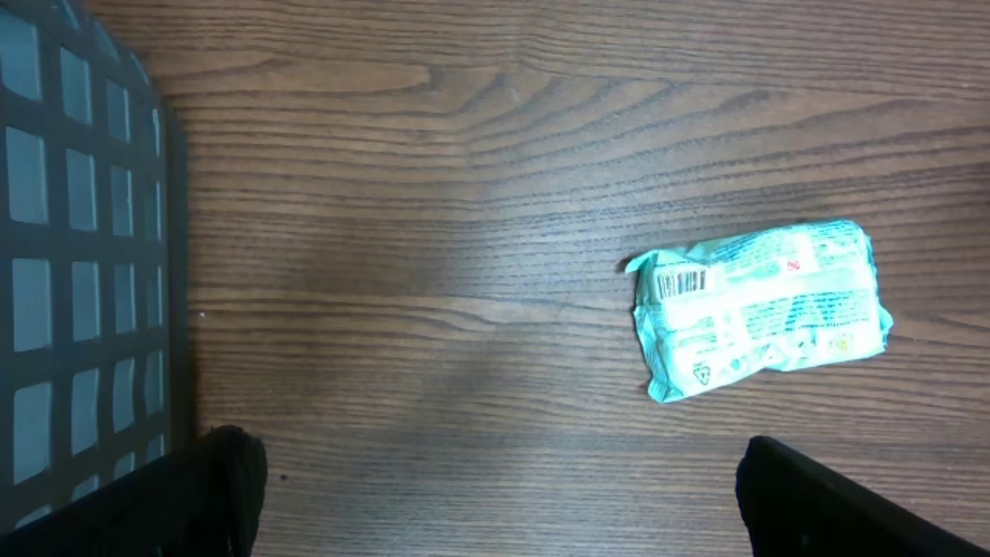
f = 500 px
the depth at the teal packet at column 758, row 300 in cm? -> 24.9
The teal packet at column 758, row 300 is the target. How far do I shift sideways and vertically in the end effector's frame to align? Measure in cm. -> 13.1 right, then 4.6 down
